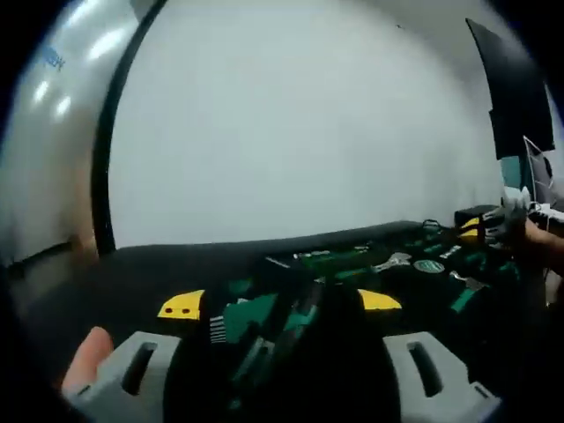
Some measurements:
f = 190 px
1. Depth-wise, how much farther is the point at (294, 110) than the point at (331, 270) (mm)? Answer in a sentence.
That's about 313 mm.
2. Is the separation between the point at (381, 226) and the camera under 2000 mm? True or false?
True.
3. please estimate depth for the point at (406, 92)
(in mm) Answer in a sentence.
It's about 716 mm away.
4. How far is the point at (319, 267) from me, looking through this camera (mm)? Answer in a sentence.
It's 267 mm away.
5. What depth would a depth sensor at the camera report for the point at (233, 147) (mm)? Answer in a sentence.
The point at (233, 147) sits about 526 mm away.
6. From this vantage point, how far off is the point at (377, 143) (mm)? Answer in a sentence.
The point at (377, 143) sits about 673 mm away.
